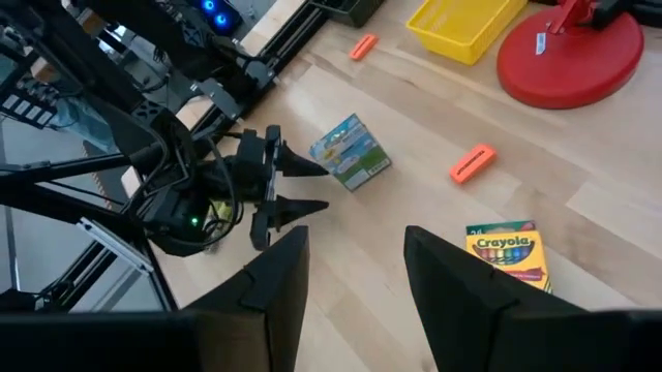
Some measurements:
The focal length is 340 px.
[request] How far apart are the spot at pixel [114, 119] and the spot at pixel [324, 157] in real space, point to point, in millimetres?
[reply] about 247 mm
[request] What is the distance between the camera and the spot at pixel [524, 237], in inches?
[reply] about 13.5 in
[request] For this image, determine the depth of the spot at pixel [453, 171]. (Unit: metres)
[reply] about 0.412 m
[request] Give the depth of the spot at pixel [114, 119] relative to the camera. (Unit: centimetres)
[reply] about 38.3 cm
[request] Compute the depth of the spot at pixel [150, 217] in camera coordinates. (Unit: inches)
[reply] about 14.9 in
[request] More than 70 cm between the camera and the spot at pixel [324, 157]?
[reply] no
